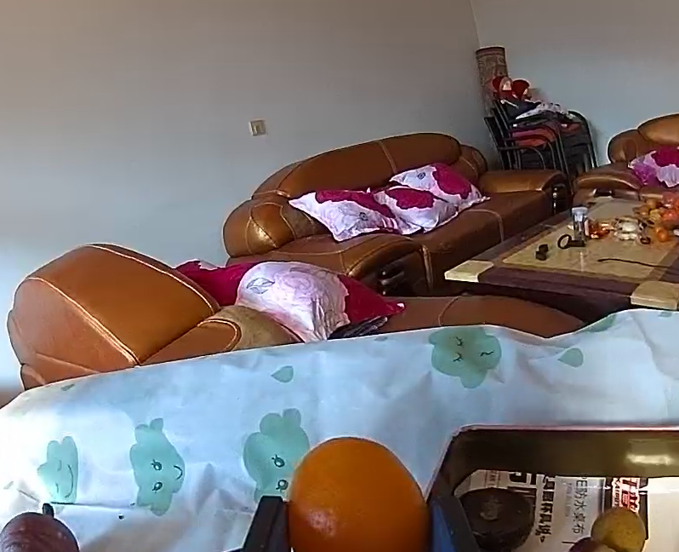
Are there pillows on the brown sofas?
Yes, there are.
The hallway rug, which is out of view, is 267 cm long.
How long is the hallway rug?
267 cm
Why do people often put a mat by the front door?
It lets people wipe dirt off their shoes before they come inside.
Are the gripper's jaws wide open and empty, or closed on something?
The jaws are closed on a round orange fruit.
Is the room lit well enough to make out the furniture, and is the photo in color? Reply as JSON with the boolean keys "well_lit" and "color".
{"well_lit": true, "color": true}
Which sits in front relative to the camera, pixel (8, 119) or the small yellow fruit at (619, 531)? Answer in JSON.
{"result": "small yellow fruit at (619, 531)"}
